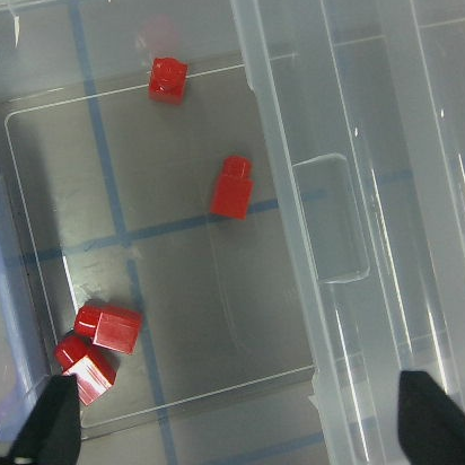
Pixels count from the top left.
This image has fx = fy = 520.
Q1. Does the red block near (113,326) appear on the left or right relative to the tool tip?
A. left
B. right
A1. A.

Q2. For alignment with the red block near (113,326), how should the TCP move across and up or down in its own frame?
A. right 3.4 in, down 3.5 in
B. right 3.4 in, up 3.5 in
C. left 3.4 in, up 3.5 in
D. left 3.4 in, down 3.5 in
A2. D.

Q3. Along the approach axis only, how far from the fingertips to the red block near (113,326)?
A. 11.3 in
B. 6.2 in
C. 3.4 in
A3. A.

